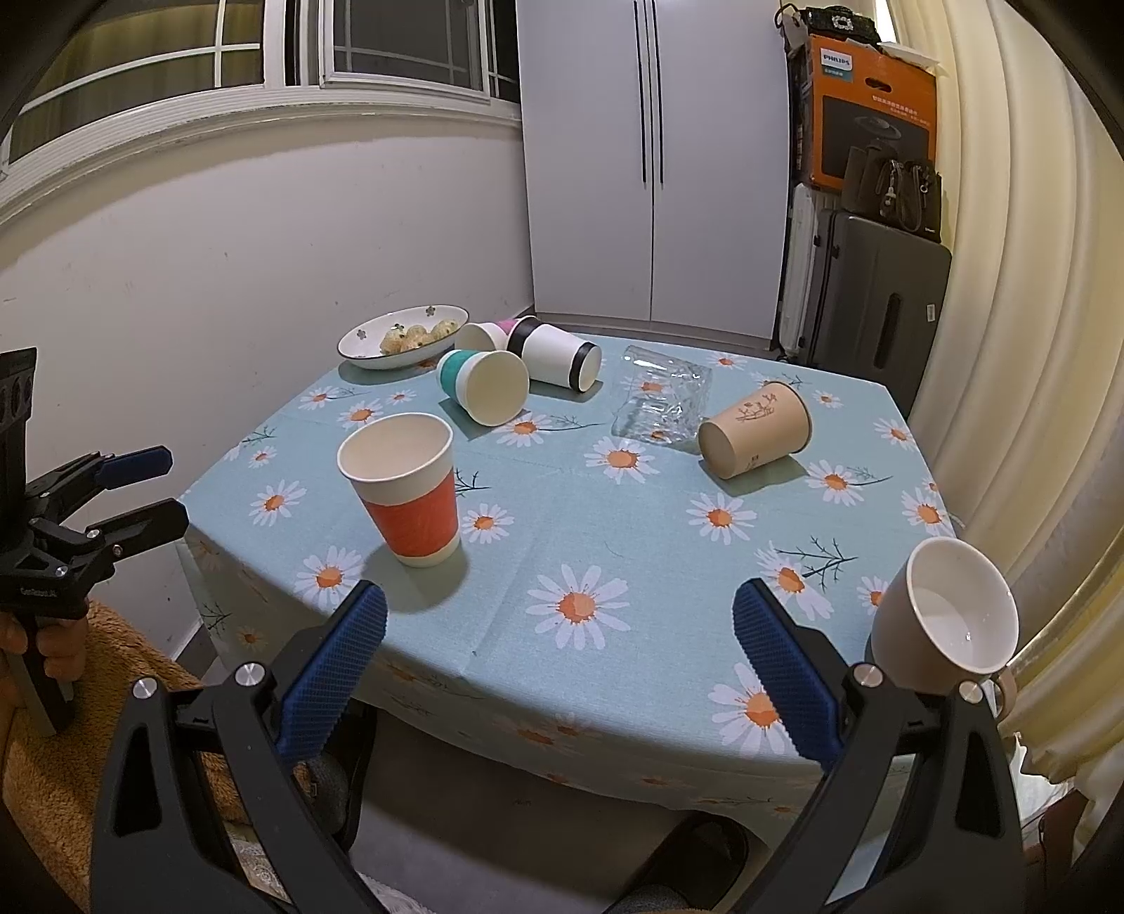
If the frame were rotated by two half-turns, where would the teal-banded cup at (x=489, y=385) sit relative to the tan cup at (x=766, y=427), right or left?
Left.

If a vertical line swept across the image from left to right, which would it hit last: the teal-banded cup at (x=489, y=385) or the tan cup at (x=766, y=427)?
The tan cup.

